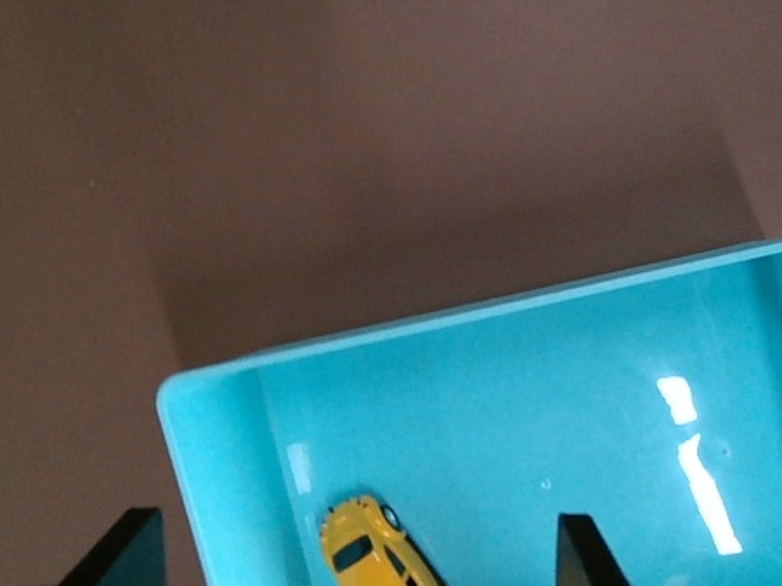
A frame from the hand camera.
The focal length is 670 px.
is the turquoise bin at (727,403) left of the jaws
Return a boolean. false
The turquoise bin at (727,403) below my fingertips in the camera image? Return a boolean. False.
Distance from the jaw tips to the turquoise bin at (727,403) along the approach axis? That'd be 8.1 inches.
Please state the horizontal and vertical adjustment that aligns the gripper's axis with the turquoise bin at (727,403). Go 7.5 inches to the right and 1.2 inches down.
